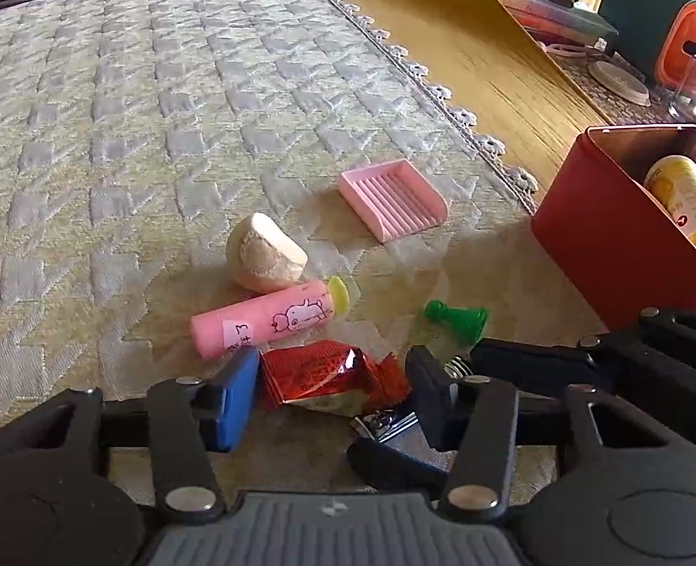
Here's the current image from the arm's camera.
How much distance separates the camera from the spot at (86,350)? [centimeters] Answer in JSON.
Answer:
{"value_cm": 15.8}
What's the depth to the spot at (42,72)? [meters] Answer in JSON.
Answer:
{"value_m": 0.269}
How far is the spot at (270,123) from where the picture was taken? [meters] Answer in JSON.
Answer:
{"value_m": 0.268}
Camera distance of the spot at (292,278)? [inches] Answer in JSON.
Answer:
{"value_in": 7.2}
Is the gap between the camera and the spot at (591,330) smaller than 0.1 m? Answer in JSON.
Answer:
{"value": false}
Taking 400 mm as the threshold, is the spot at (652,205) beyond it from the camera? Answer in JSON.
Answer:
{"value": false}
